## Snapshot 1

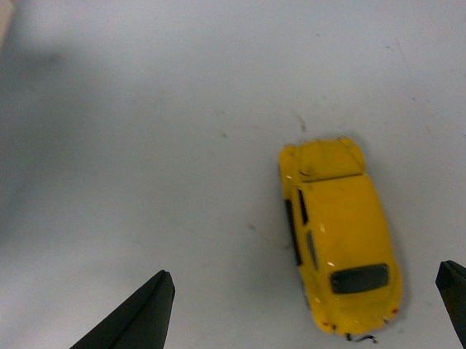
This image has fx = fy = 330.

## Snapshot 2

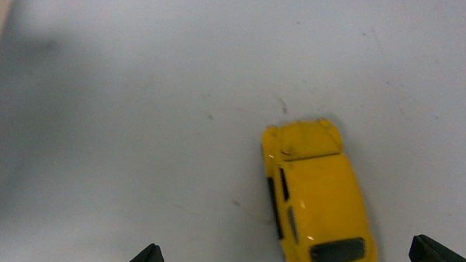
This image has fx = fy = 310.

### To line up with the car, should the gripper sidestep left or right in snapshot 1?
right

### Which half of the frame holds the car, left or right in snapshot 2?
right

